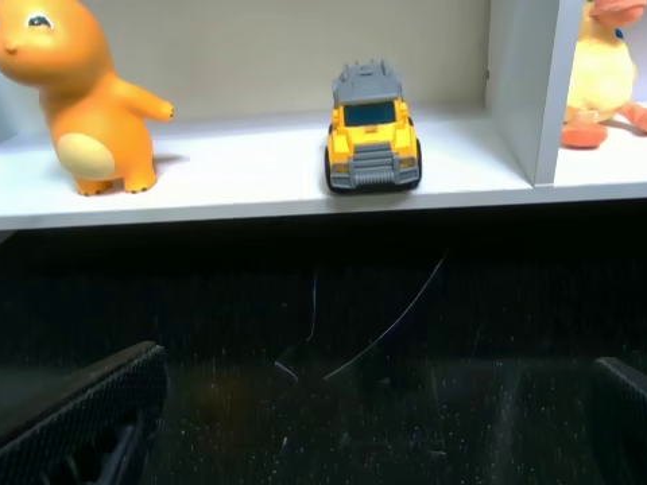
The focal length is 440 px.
Taking depth into account, what's the distance between the surface at (209, 132) and the surface at (409, 178)? Tell me briefly. Answer: Straight-line distance, the surface at (209, 132) to the surface at (409, 178): 0.254m.
From this vantage point, how far off is the surface at (409, 178)? Use a full sentence. Answer: The camera sees the surface at (409, 178) at a depth of 0.267m.
In this picture, how far from the camera is the surface at (7, 163)? Use a full sentence. Answer: Relative to the camera, the surface at (7, 163) sits at a depth of 0.447m.
Estimate how far from the lens the surface at (601, 81) is. Use a full sentence. Answer: From the lens, the surface at (601, 81) is about 0.307m away.
From this vantage point, how far off is the surface at (16, 113)? Use a full sentence. Answer: The camera's distance to the surface at (16, 113) comes out to 0.508m.
Can you tell me which is farther away, the surface at (279, 200) or the surface at (209, 132)? Use a full sentence. Answer: From the camera's viewpoint, the farther of the surface at (279, 200) and the surface at (209, 132) is the surface at (209, 132).
